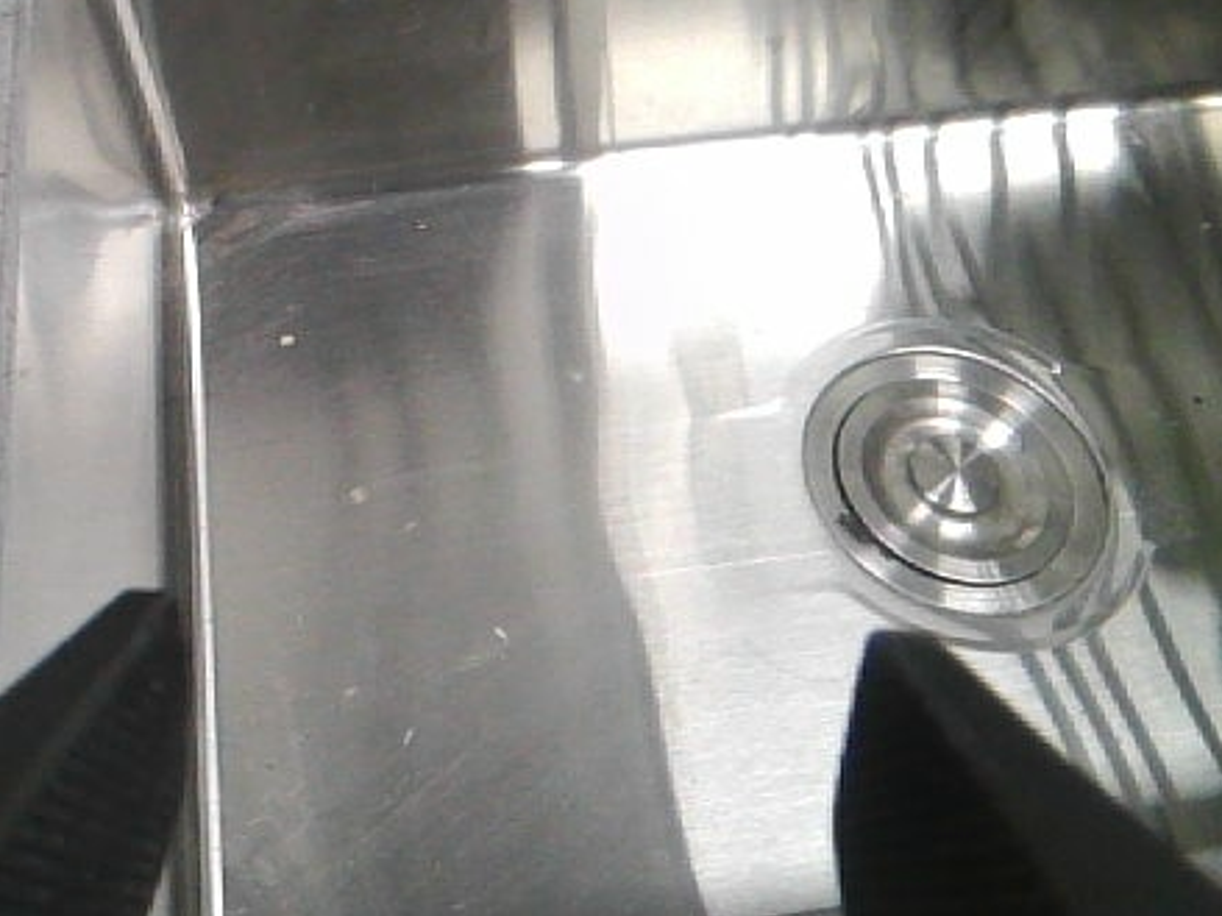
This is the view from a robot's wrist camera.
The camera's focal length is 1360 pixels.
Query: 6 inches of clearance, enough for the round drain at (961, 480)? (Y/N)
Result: Y
